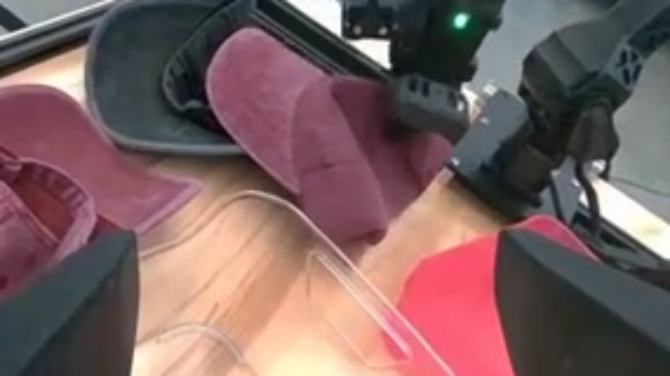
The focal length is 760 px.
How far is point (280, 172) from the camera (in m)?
0.566
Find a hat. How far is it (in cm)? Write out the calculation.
Location: (306, 118)
Edge pixels: (226, 45), (407, 206)
Span in pixels = sqrt((407 - 226)^2 + (206 - 45)^2) = 242 px
Actual span: about 19.3 cm
Depth = focal length * actual span / span in pixels = 760 * 19.3 / 242 = 60.6 cm
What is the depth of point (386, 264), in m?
0.603
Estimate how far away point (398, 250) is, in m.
0.622
